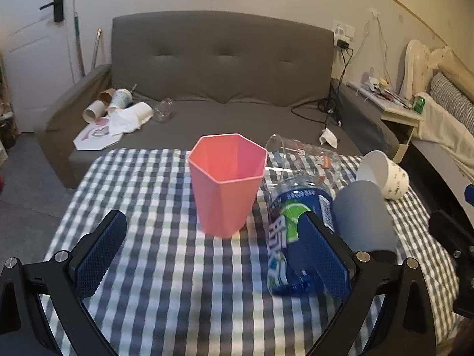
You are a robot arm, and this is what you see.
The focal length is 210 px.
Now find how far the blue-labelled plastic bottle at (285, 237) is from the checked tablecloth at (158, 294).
12.5 centimeters
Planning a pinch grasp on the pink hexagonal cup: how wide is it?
5.7 centimeters
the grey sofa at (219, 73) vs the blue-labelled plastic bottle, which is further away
the grey sofa
